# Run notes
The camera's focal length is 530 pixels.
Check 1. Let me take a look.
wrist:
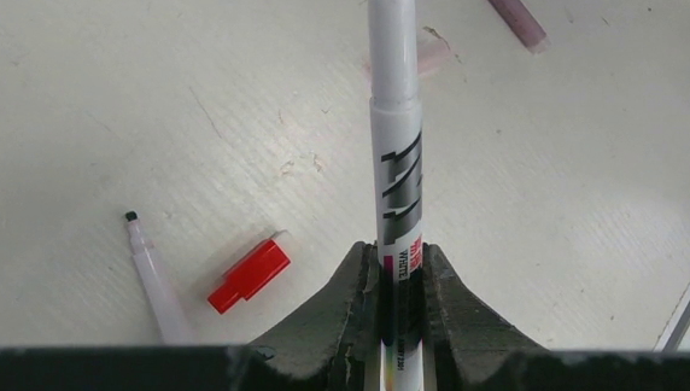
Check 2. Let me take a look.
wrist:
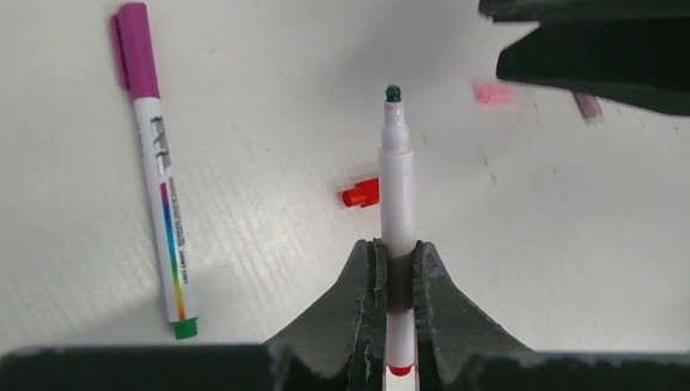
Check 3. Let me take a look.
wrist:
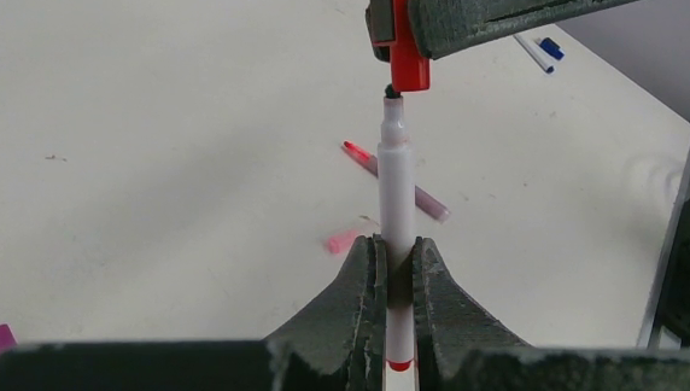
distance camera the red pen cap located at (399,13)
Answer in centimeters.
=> 10.9 cm.
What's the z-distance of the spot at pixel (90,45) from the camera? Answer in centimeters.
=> 42.4 cm.
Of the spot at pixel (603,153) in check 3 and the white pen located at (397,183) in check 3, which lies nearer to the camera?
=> The white pen located at (397,183) in check 3.
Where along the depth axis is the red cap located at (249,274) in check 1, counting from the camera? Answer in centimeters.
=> 21.4 cm.
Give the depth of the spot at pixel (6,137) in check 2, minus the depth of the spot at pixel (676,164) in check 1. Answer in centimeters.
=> -11.5 cm.
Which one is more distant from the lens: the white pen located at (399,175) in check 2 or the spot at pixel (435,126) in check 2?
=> The spot at pixel (435,126) in check 2.
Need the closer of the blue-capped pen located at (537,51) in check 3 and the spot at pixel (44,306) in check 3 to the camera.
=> The spot at pixel (44,306) in check 3.
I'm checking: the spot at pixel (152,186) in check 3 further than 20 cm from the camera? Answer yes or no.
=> Yes.
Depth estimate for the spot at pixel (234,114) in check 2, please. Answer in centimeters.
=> 24.8 cm.
